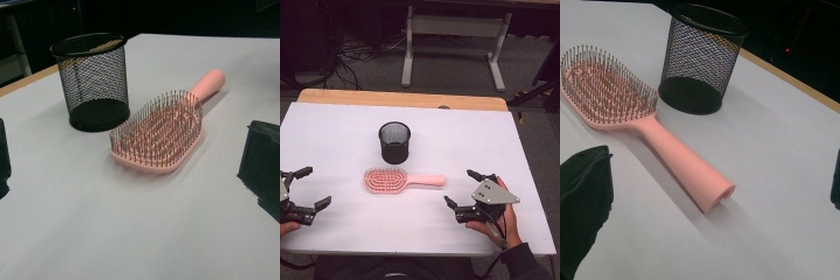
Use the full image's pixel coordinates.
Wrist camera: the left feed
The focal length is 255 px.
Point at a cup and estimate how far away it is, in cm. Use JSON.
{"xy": [92, 80], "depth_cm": 28.2}
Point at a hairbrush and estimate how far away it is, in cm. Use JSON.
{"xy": [159, 128], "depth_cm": 27.3}
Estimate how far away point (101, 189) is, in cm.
23.5
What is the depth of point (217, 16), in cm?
111.5
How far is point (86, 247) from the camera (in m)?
0.19
